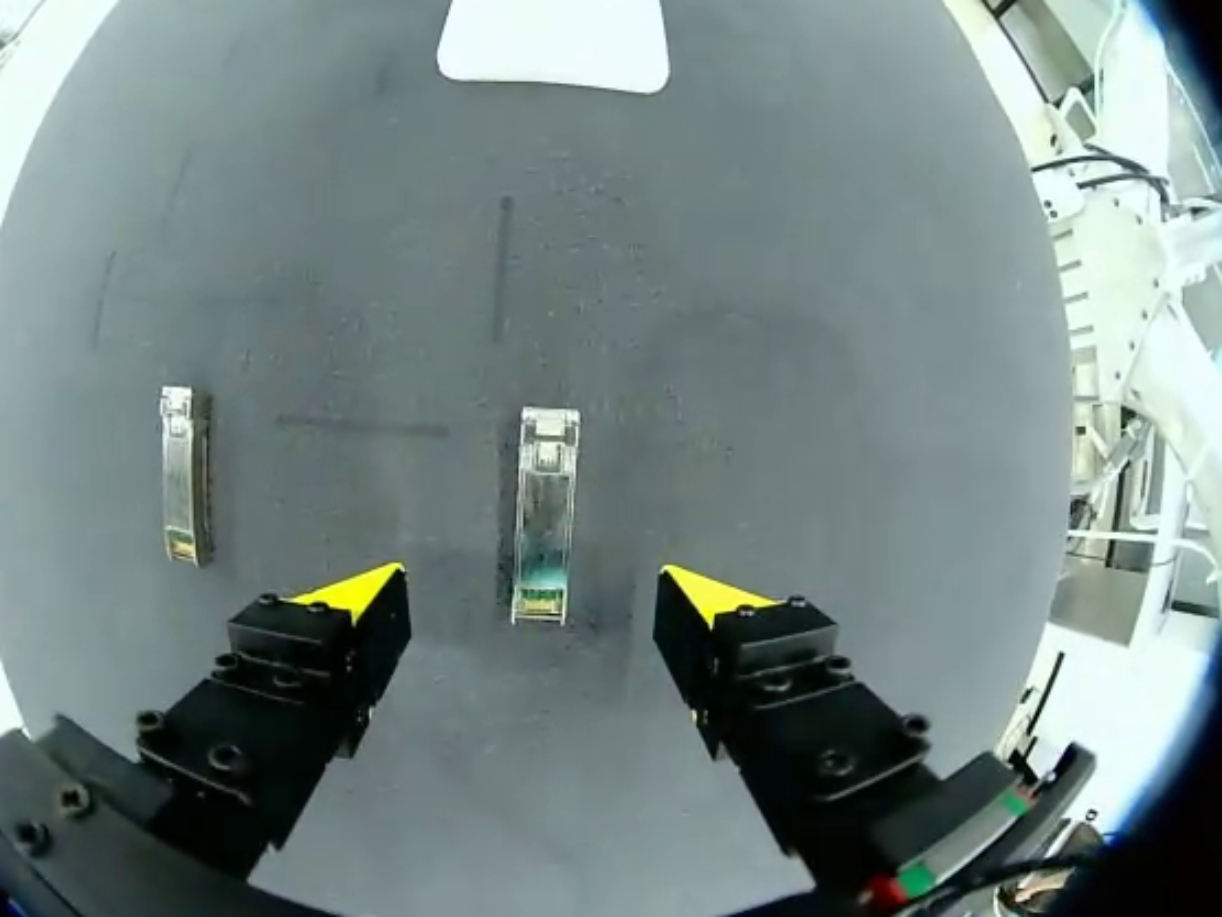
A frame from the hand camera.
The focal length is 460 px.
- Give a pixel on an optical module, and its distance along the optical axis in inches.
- (543, 504), 4.5 in
